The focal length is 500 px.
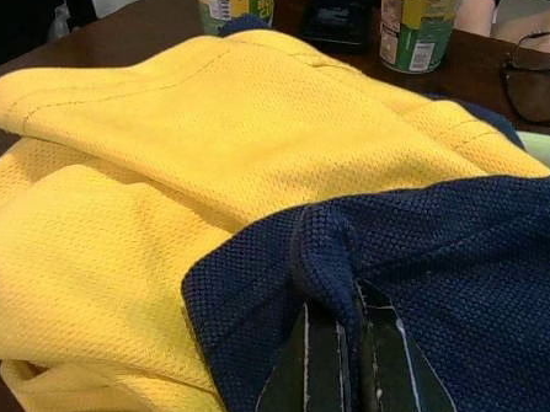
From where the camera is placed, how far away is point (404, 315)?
0.102m

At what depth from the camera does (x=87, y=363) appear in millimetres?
107

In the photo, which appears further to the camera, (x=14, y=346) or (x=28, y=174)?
(x=28, y=174)

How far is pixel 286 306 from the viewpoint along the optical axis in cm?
9.9

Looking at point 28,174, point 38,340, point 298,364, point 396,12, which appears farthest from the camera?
point 396,12

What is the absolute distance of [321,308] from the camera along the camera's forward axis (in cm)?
8.6

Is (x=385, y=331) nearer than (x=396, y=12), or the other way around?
(x=385, y=331)

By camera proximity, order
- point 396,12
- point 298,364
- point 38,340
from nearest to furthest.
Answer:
1. point 298,364
2. point 38,340
3. point 396,12

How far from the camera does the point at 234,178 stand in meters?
0.128

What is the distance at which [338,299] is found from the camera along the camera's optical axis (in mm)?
84

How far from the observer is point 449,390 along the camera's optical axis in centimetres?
9.3

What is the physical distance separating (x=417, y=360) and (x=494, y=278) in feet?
0.130

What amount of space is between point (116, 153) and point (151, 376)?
6.1 centimetres

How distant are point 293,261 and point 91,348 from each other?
0.047 m

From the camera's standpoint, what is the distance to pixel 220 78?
0.541 feet

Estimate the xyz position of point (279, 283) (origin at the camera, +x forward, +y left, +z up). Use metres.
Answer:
(0.101, -0.001, -0.016)

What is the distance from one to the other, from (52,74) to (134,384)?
115mm

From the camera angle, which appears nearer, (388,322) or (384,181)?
(388,322)

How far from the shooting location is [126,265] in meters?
0.118

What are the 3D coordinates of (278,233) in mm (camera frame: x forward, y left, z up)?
(108, -1, -6)

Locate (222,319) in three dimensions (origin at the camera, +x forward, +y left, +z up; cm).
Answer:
(10.2, 1.1, -2.3)

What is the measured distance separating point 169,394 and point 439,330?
0.188 feet
